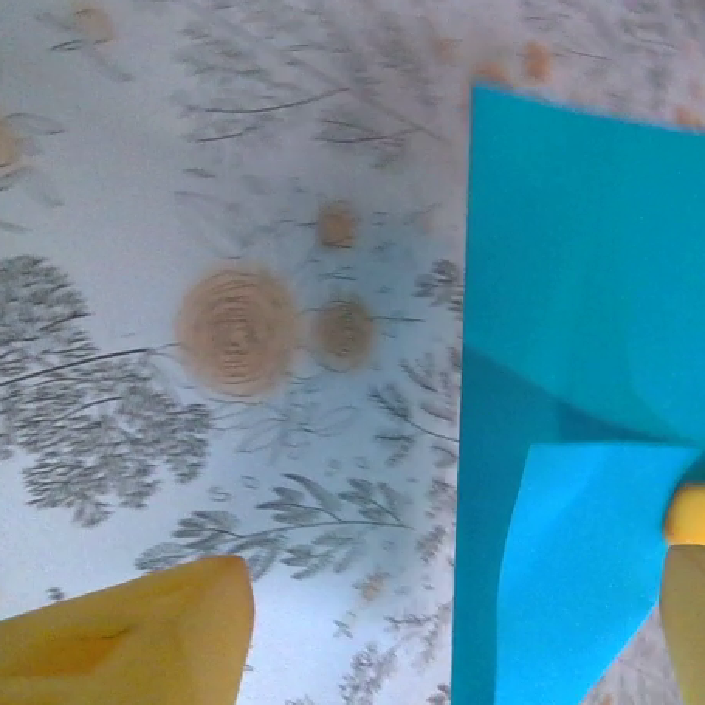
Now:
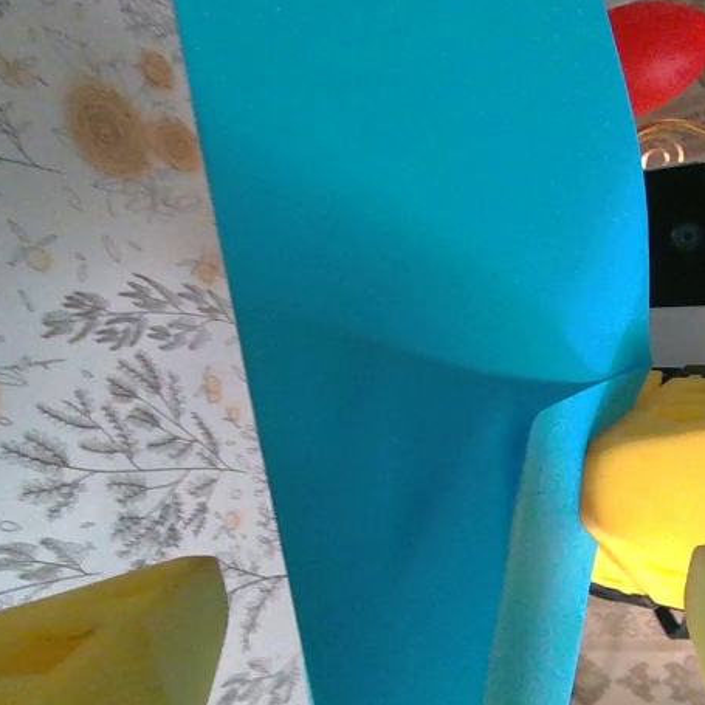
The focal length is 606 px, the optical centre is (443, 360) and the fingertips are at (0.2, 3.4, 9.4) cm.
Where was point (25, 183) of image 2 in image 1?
[428, 152]
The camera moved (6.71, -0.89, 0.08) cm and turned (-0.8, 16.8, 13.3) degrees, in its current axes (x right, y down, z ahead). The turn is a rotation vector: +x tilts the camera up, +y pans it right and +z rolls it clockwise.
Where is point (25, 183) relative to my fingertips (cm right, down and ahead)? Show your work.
In image 1: (428, 152)
Lens distortion: small
With the camera's turn undone = (428, 152) rotated by (0.8, -16.8, -13.3) degrees = (191, 160)
Disparity in x = 191 - 25 = 166 px
Pixels from centre = 191 - 443 = -252 px
Depth = (focal length × move right - pixels from centre × move ahead) / disparity = (606 × 6.71 - (-252) × 0.08) / 166 = (4066.26 - (-20.16)) / 166 = 4086.42 / 166 = 24.6 cm
Right of the camera ≈ -17.2 cm
Down from the camera ≈ -7.3 cm
From the fingertips = (right, down, depth) - fingertips = (-17.2, -7.3, 24.6) - (0.2, 3.4, 9.4) = (-17.4, -10.7, 15.2) cm
Between the fingers? no
